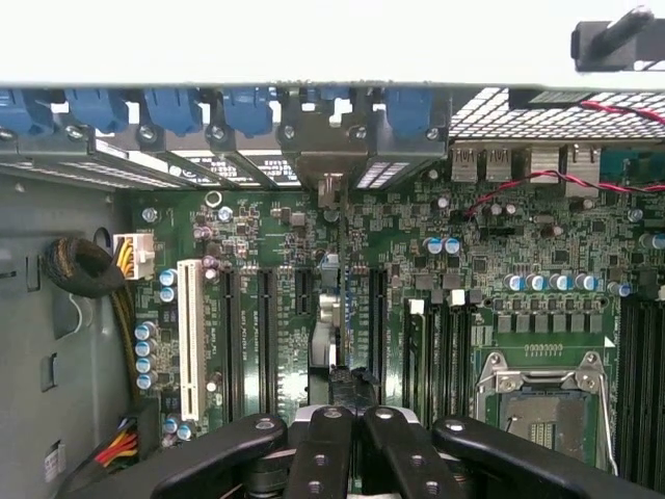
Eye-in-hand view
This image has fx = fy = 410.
I'd like the distance from the camera to pixel x=157, y=290. Answer: 22.6 centimetres
Work out whether pixel x=105, y=133 or pixel x=487, y=379 is the more distant one. Answer: pixel x=487, y=379
Estimate the distance between the camera and pixel x=313, y=102. Answer: 11.1 centimetres
Is pixel x=366, y=125 farther from the camera than pixel x=245, y=76? True or false? Answer: true
What depth does the camera see pixel x=265, y=290 at? Answer: 22.7 centimetres
I want to know how far pixel x=245, y=76 is from pixel x=366, y=125. Answer: 4.7 centimetres
